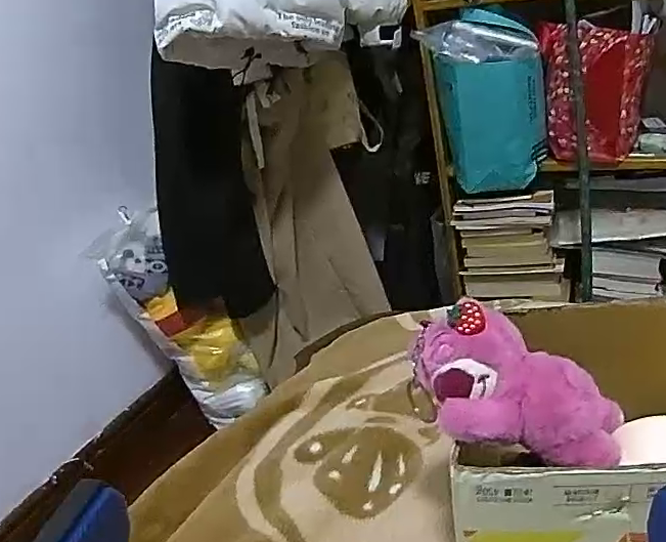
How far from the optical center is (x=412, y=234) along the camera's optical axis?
50.74 inches

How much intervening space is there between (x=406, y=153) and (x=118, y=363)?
0.74 meters

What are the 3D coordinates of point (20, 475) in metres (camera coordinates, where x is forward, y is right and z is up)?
(1.060, -0.605, -0.379)

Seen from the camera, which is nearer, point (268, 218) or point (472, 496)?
point (472, 496)

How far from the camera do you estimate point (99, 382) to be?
1229 mm

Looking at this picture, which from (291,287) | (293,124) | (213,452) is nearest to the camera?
(213,452)

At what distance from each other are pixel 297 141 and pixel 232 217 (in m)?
0.19

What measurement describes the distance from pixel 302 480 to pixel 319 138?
816 millimetres

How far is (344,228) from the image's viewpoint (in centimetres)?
120.9

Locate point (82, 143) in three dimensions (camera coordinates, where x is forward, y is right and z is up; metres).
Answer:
(1.169, -0.499, 0.253)

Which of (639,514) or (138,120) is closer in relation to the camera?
(639,514)

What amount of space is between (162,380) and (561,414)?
4.011 feet

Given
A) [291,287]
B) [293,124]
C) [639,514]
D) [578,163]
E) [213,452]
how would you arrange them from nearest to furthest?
[639,514], [213,452], [578,163], [293,124], [291,287]

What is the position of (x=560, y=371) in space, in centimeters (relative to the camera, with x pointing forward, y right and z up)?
(27.4, 10.4, -4.6)

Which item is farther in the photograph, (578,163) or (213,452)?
(578,163)

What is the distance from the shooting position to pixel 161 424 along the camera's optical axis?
1.34 meters

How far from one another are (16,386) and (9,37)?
0.64 meters

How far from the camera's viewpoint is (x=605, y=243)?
1145 millimetres

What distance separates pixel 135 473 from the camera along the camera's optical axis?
1.27 m

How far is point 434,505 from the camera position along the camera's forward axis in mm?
404

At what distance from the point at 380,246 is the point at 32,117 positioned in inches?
28.94

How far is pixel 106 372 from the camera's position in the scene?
1241 millimetres

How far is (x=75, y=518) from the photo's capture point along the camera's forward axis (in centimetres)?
8.9
